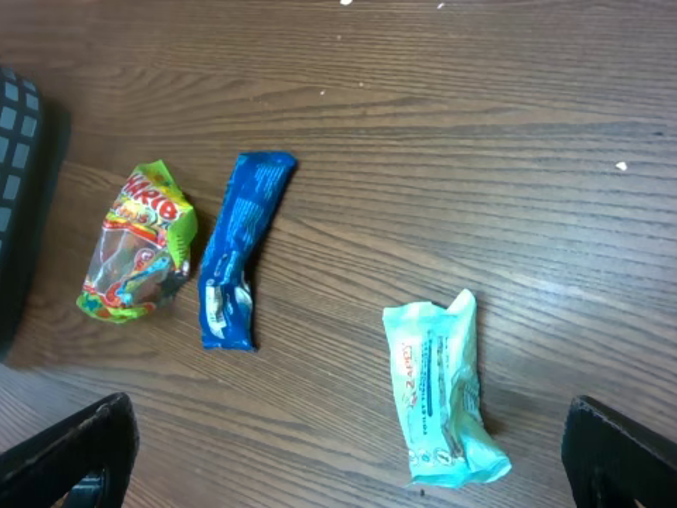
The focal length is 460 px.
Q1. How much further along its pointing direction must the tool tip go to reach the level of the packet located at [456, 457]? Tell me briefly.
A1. About 13.0 centimetres along the axis.

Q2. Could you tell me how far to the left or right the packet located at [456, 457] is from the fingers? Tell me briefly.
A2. 6.6 centimetres right, roughly.

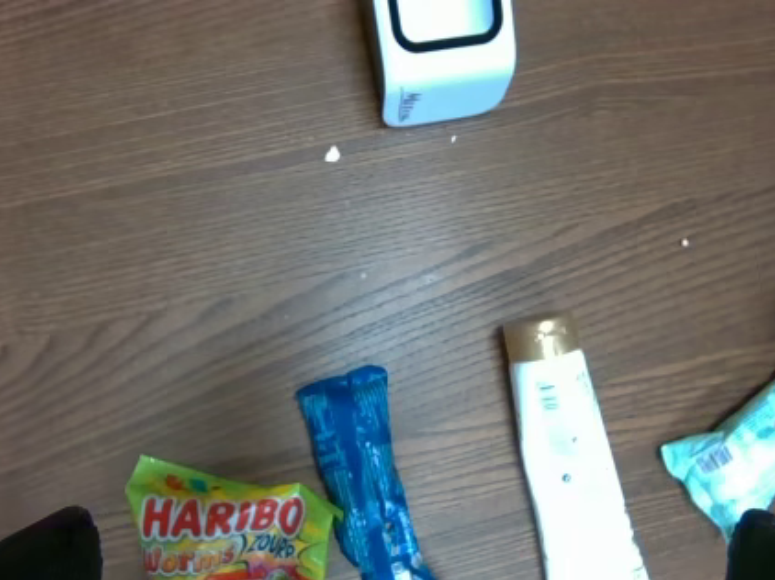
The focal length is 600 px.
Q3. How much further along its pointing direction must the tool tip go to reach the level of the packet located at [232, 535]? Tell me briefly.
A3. About 20.1 centimetres along the axis.

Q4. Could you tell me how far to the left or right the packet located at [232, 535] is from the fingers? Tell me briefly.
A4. 10.5 centimetres left, roughly.

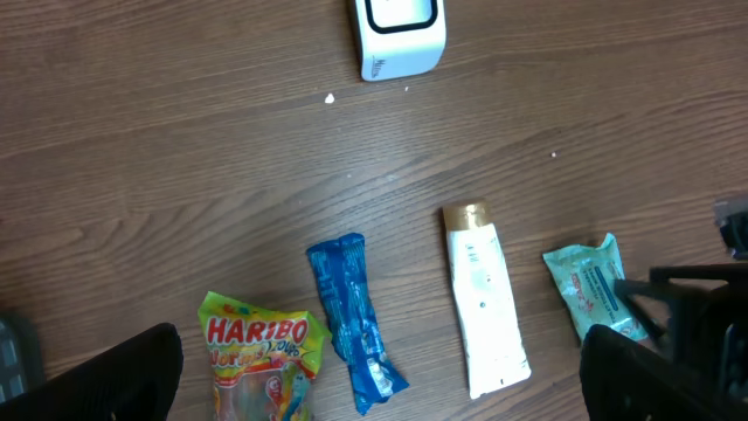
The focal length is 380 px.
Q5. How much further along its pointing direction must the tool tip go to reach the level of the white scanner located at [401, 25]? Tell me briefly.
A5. About 34.6 centimetres along the axis.

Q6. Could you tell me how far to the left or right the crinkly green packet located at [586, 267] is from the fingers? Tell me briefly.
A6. 23.8 centimetres right, roughly.

